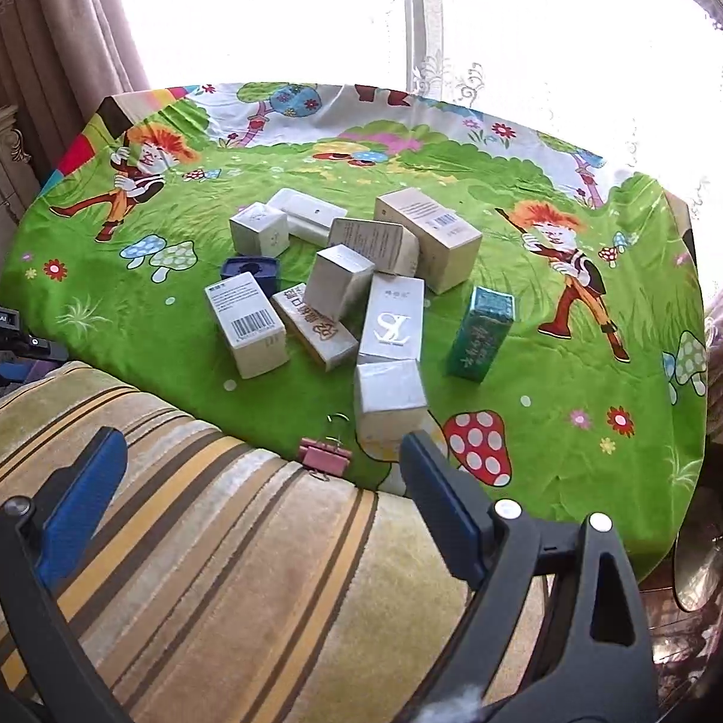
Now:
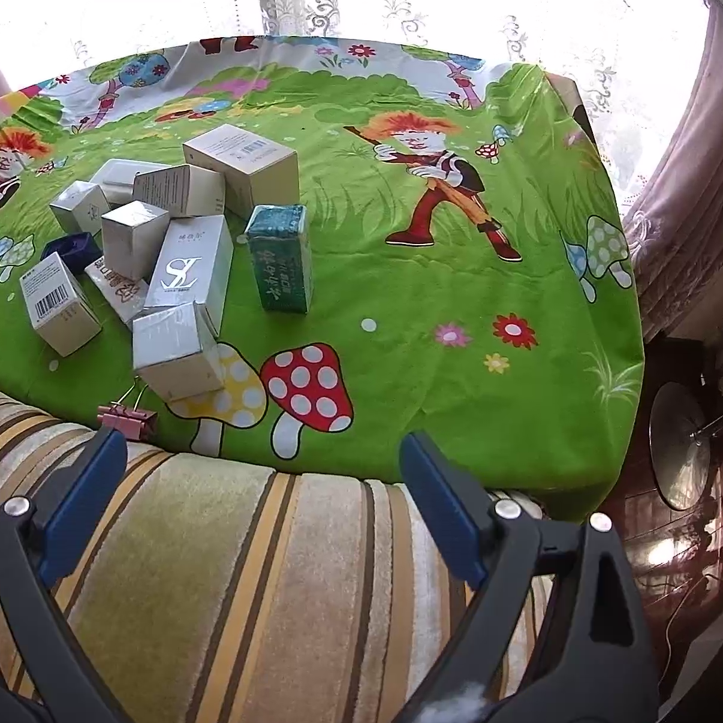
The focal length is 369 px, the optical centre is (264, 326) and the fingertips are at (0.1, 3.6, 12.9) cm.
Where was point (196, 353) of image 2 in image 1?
[421, 407]
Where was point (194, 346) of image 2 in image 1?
[421, 400]
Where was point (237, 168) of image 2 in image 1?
[437, 239]
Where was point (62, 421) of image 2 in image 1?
[254, 446]
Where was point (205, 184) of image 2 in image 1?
[409, 246]
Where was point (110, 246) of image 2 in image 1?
[319, 284]
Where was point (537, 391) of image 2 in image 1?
[631, 472]
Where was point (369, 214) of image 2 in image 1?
[524, 301]
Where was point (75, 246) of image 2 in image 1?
[261, 270]
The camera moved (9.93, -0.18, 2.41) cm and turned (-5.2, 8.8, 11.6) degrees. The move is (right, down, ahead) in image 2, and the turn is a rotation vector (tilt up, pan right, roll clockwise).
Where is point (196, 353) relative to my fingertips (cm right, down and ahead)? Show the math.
Match in image 1: (421, 407)
Lens distortion: too large to triangulate
Depth by eye ≈ 18.3 cm
Right of the camera = (x - centre x) * depth / focal length = (196 - 264) * 18.3 / 369 = -3.4 cm
Down from the camera = (y - centre y) * depth / focal length = (353 - 326) * 18.3 / 369 = 1.3 cm
From the fingertips = (right, down, depth) - fingertips = (-3.4, 1.3, 18.3) - (0.1, 3.6, 12.9) = (-3.5, -2.3, 5.4) cm
Would closing now pinch that exact spot? no
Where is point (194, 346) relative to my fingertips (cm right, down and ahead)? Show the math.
Match in image 1: (421, 400)
Lens distortion: too large to triangulate
Depth by eye ≈ 18.5 cm
Right of the camera = (x - centre x) * depth / focal length = (194 - 264) * 18.5 / 369 = -3.5 cm
Down from the camera = (y - centre y) * depth / focal length = (346 - 326) * 18.5 / 369 = 1.0 cm
From the fingertips = (right, down, depth) - fingertips = (-3.5, 1.0, 18.5) - (0.1, 3.6, 12.9) = (-3.6, -2.6, 5.6) cm
Would closing now pinch that exact spot? no
